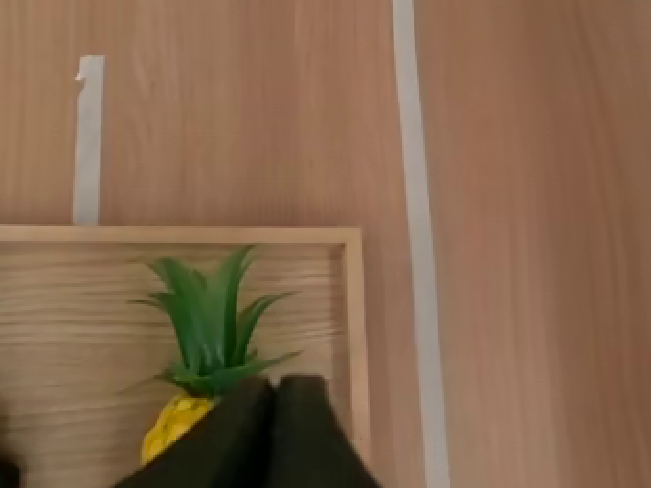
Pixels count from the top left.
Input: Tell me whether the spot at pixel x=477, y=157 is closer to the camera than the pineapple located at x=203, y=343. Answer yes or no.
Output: no
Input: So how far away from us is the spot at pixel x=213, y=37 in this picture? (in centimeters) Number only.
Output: 39.1
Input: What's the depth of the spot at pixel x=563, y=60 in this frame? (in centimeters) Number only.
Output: 41.4
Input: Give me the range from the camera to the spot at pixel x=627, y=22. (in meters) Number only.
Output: 0.424
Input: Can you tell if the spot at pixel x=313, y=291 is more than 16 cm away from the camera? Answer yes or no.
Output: yes
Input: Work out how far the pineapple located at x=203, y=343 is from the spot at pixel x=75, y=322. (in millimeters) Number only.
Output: 76
